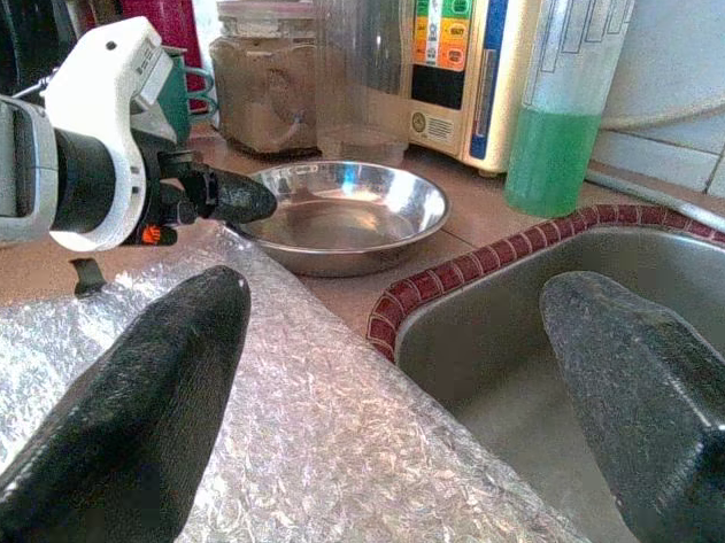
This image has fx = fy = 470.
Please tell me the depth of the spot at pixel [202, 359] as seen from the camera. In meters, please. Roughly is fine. Depth: 0.07m.
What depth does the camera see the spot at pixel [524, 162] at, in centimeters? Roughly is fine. It's 37cm away.
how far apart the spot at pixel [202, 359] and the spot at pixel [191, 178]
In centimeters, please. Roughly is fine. Looks like 20cm.
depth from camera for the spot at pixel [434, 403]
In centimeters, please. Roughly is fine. Approximately 18cm.
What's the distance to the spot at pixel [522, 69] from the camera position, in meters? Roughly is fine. The spot at pixel [522, 69] sits about 0.36m away.
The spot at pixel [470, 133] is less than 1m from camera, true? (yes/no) yes
